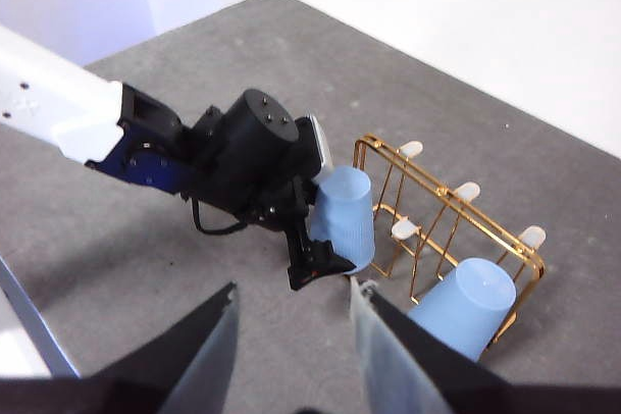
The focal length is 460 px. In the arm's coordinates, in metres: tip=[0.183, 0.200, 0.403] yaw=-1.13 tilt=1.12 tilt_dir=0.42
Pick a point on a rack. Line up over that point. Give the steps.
Rack: at (448, 201)
Where the gripper would land: below the picture
Gap right in the picture ≈ 0.152 m
Gap up in the picture ≈ 0.237 m
Picture right, in the arm's axes = (cos(yaw), sin(yaw)) = (cos(-1.13), sin(-1.13)) = (0.427, -0.904)
Picture up, in the arm's axes = (-sin(yaw), cos(yaw)) = (0.904, 0.427)
Move = gap right * picture right + gap up * picture up = 0.152 * (0.427, -0.904) + 0.237 * (0.904, 0.427) = (0.279, -0.036) m
Goal = tip + move = (0.183, 0.200) + (0.279, -0.036) = (0.462, 0.164) m
Length of the move = sqrt(0.279^2 + (-0.036)^2) = 0.281 m
Lined up already (within 0.02 m)? 0.281 >= 0.02, so no
